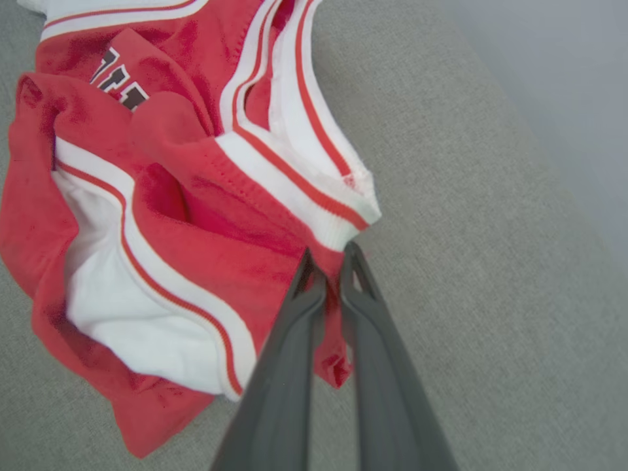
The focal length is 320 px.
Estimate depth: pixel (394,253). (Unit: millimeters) 217
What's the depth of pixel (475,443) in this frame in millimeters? 202
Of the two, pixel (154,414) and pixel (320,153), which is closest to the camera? pixel (320,153)
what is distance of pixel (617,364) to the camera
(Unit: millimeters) 235
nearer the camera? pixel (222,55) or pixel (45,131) pixel (45,131)
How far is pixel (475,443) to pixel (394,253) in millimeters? 137
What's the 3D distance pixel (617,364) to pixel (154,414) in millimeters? 334
